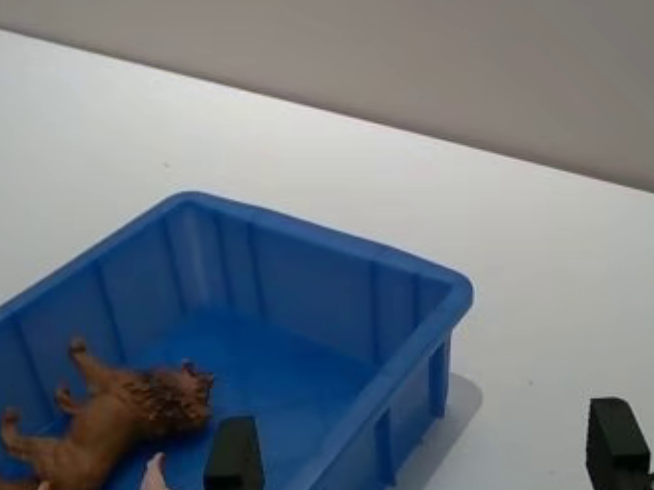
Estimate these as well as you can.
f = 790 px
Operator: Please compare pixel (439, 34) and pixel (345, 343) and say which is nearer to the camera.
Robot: pixel (345, 343)
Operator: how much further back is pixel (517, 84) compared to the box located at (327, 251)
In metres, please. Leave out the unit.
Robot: 0.173
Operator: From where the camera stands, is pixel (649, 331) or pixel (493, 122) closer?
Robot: pixel (649, 331)
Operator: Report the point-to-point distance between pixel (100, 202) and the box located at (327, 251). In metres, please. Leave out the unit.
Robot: 0.250
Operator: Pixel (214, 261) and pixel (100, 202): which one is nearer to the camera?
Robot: pixel (214, 261)
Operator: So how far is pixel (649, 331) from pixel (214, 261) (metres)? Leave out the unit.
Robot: 0.243
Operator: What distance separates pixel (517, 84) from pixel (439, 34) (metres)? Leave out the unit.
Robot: 0.069
